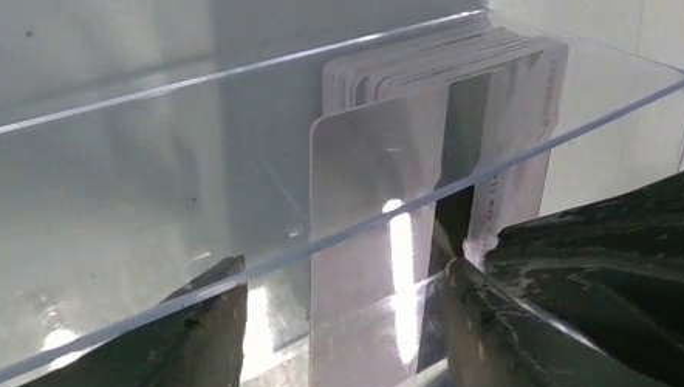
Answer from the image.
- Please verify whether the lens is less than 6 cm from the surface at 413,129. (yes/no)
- no
